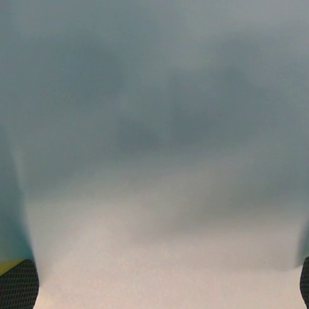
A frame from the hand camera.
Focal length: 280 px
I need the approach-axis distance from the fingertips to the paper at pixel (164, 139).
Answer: Around 0.012 m
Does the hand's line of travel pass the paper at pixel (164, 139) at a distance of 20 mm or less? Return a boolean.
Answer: False
